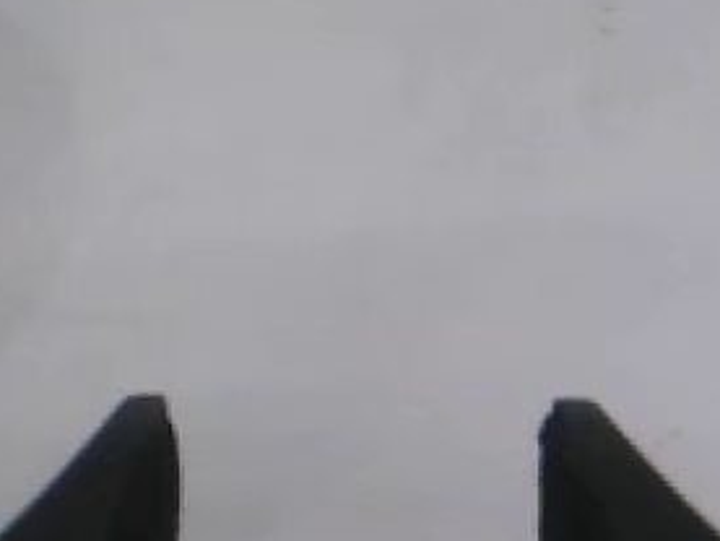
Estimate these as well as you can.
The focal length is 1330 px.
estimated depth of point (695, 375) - 35.9 centimetres
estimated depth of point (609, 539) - 9.8 centimetres
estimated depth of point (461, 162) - 40.7 centimetres
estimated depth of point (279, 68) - 43.7 centimetres
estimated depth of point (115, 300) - 39.0 centimetres
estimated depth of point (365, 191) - 40.4 centimetres
